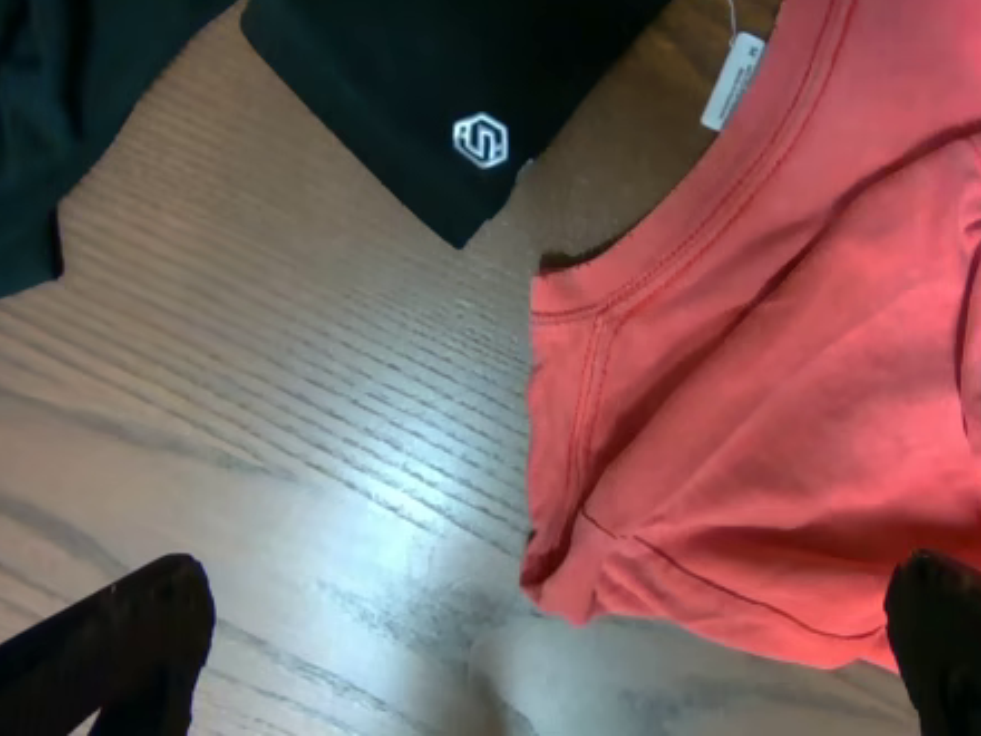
Input: If I wanted my jaws lined up with the black garment at pixel <424, 30>, how far would I slide sideways?
Output: 0.040 m left
Input: The red cloth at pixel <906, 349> is on the left or the right of the end effector?
Output: Right
Input: For the gripper to line up with the black garment at pixel <424, 30>, what vertical move in the tool frame is needed?
Output: 0.058 m up
Input: Is the separation between the white tag and the tool tip below 0.1 m?
Output: No
Input: Find how much the small white logo is above or below the end effector axis, per the wrist camera.
Output: 0.027 m up
